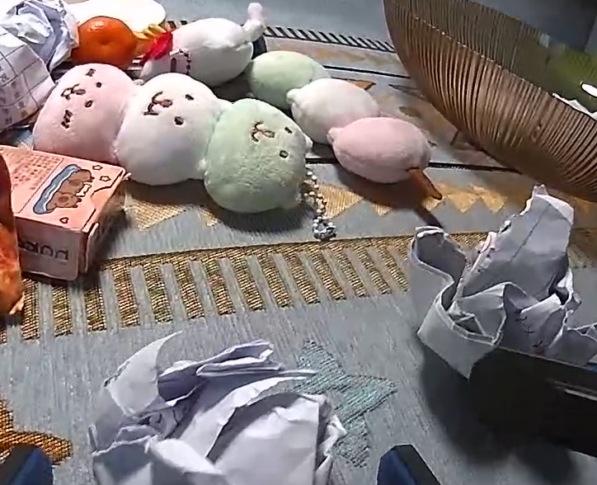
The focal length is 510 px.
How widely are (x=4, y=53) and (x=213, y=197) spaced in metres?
0.109

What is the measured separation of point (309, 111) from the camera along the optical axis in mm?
252

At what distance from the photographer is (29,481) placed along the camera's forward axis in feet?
0.285

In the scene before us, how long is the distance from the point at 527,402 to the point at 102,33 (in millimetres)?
266

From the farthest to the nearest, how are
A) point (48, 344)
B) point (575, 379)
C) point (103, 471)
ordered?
point (48, 344) > point (575, 379) > point (103, 471)

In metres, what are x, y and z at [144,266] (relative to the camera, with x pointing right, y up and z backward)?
(-0.053, -0.008, -0.169)

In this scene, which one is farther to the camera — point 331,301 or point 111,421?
point 331,301

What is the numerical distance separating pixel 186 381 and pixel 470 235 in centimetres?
18.6

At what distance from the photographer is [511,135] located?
0.875 ft

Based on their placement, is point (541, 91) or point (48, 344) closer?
point (48, 344)

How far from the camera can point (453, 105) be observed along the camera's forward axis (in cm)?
28.9

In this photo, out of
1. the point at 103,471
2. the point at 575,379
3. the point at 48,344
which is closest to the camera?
the point at 103,471

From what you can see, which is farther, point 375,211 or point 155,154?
point 375,211

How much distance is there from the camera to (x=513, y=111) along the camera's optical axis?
0.828 ft

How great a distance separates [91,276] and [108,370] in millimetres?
38

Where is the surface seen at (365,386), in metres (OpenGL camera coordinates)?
(0.022, -0.045, -0.156)

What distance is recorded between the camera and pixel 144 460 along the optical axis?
0.080m

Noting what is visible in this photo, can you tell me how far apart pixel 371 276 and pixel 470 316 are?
0.059 meters

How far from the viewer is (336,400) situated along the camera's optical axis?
5.85 inches

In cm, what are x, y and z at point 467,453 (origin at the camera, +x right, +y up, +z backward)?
(5.7, -6.5, -14.7)

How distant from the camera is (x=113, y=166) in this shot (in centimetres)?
17.6

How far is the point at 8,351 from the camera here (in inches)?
5.06

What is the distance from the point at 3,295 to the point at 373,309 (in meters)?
0.126
